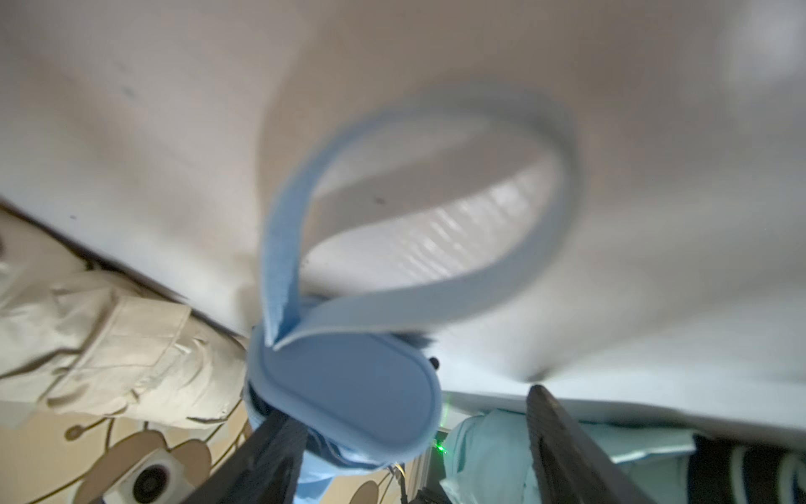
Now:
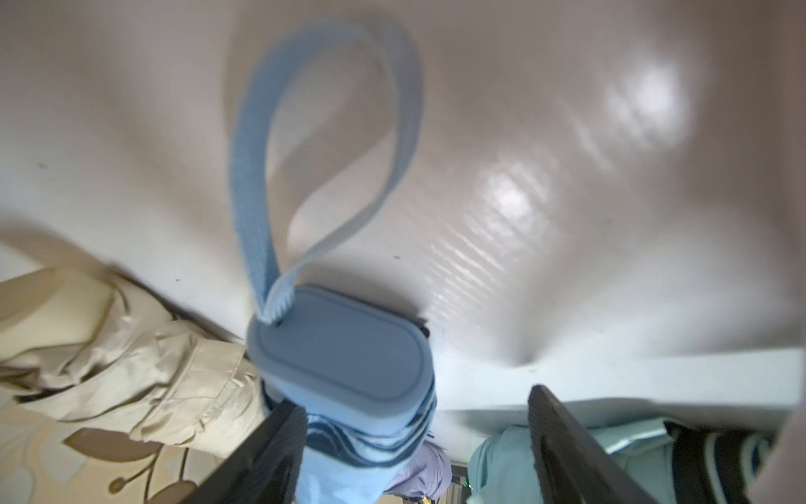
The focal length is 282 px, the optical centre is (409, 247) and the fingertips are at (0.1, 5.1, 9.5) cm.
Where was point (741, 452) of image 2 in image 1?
[778, 474]
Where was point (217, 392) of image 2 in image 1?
[154, 360]
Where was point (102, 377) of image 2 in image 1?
out of view
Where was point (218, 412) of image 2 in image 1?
[157, 381]
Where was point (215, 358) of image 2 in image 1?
[148, 320]
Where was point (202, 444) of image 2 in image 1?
[140, 415]
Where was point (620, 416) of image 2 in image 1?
[629, 417]
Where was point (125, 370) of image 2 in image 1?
[6, 333]
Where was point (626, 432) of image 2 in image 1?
[641, 443]
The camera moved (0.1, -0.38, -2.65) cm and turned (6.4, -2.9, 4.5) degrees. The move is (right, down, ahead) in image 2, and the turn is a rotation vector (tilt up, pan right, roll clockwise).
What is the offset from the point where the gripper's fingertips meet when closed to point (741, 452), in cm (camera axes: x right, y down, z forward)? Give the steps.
Same point in image 1: (778, 474)
Lens distortion: small
Corrected for the turn = (778, 474) rotated by (-6.4, 2.9, -4.5) degrees = (885, 515)
Disparity in x = 885 - 741 = 144 px
Pixels from centre = 885 - 409 = 476 px
Depth = (focal length * move right - pixels from centre * move ahead) / disparity = (282 * 0.1 - 476 * (-2.65)) / 144 = (28.2 - (-1261.4)) / 144 = 1289.6 / 144 = 9.0 cm
Right of the camera ~ 10.6 cm
Down from the camera ~ 6.1 cm
Offset = (right, down, depth) - fingertips = (10.6, 6.1, 9.0) - (0.1, 5.1, 9.5) = (10.5, 1.0, -0.5) cm
Between the fingers? no
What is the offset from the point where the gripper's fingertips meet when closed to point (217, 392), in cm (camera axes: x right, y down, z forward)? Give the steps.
Same point in image 1: (154, 360)
Lens distortion: small
Corrected for the turn = (154, 360) rotated by (-6.4, 2.9, -4.5) degrees = (176, 412)
Disparity in x = 176 - 217 = -41 px
Pixels from centre = 176 - 409 = -233 px
Depth = (focal length * move right - pixels from centre * move ahead) / disparity = (282 * 0.1 - (-233) * (-2.65)) / (-41) = (28.2 - 617.45) / (-41) = -589.25 / (-41) = 14.4 cm
Right of the camera ~ -9.8 cm
Down from the camera ~ 7.0 cm
Offset = (right, down, depth) - fingertips = (-9.8, 7.0, 14.4) - (0.1, 5.1, 9.5) = (-9.9, 1.9, 4.9) cm
Between the fingers? no
